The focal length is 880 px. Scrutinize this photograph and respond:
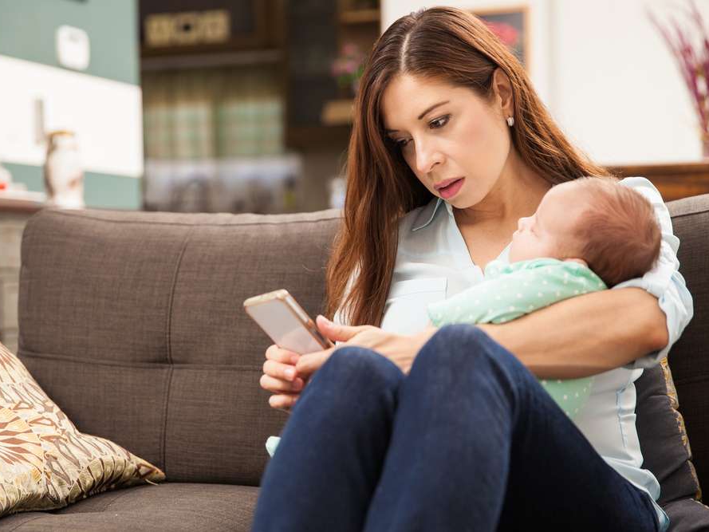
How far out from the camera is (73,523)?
142 centimetres

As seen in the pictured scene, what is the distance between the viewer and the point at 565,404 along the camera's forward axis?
1257 mm

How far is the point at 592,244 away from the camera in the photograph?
1.26 metres

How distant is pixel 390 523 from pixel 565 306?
1.45 ft

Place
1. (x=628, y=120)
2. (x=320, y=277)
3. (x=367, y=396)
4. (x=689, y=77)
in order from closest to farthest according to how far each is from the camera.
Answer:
(x=367, y=396) → (x=320, y=277) → (x=689, y=77) → (x=628, y=120)

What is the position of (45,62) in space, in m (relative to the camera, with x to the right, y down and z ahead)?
(-1.52, -1.00, 4.31)

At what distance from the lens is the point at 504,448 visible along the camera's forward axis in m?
1.00

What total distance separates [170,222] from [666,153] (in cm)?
299

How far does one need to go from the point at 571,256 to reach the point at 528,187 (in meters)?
0.40

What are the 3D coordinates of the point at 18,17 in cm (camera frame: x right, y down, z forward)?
(-159, -117, 414)

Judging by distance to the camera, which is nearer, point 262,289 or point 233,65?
point 262,289

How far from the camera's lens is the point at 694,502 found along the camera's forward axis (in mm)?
1481

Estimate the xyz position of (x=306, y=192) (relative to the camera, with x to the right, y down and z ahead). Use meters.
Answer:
(-0.39, -0.60, 7.18)

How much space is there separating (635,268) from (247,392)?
2.72ft

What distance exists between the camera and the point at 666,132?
423cm

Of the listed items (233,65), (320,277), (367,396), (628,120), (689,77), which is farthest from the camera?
(233,65)

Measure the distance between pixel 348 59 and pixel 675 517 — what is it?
4605 millimetres

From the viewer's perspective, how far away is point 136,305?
1.85 meters

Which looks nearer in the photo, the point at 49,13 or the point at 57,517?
the point at 57,517

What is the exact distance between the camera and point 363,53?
21.3ft

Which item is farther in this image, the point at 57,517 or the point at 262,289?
the point at 262,289

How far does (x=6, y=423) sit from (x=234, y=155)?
6117 millimetres

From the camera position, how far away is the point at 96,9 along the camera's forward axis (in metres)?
4.66
